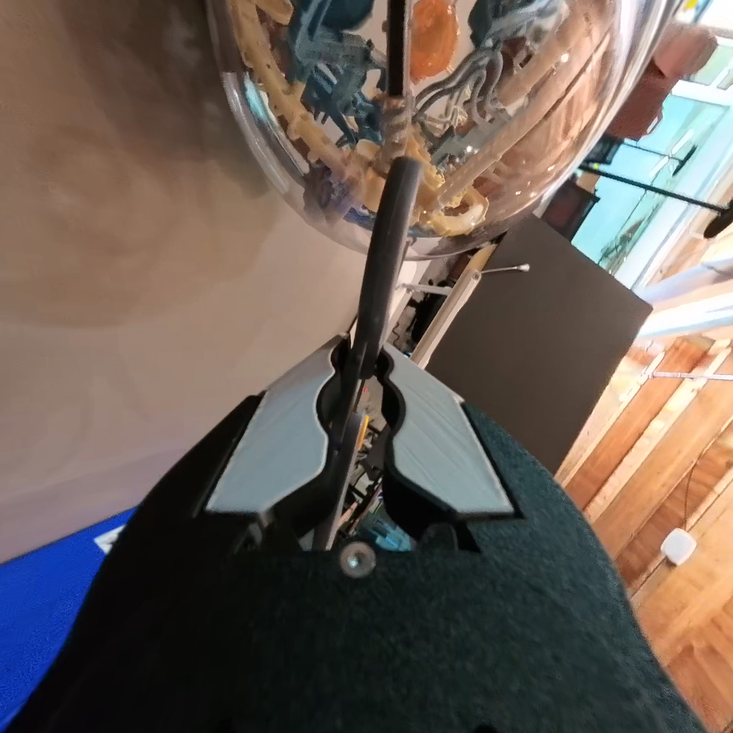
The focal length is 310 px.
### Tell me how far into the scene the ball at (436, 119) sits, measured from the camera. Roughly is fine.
5 in.

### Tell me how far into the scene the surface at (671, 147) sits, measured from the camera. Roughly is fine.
181 in.

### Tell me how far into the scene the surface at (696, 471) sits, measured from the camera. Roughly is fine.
132 in.

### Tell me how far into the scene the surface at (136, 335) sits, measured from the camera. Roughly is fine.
9 in.

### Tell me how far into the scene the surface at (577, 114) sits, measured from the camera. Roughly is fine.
5 in.

